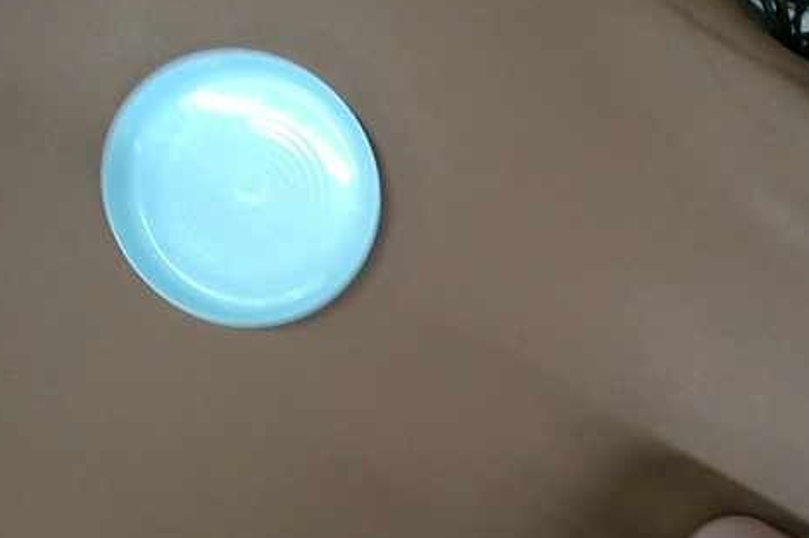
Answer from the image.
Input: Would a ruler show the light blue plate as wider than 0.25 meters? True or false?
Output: false
